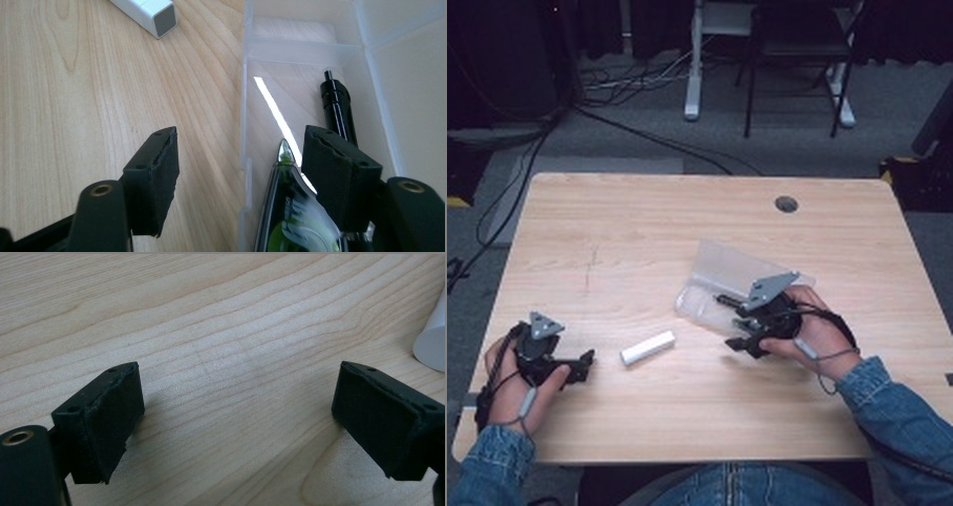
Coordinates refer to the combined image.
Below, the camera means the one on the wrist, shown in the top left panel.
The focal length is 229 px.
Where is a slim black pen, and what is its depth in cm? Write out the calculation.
Location: (336, 105)
Edge pixels: (325, 110), (349, 106)
Size in the image = √((349 − 325)² + (110 − 106)²) = 24 px
Actual size ≈ 1.4 cm
Depth = focal length × actual size / size in the image = 229 × 1.4 / 24 = 13.4 cm
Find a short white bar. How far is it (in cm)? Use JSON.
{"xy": [149, 13], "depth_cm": 14.0}
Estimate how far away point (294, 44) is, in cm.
15.8
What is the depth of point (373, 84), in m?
0.148
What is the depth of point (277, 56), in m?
0.154
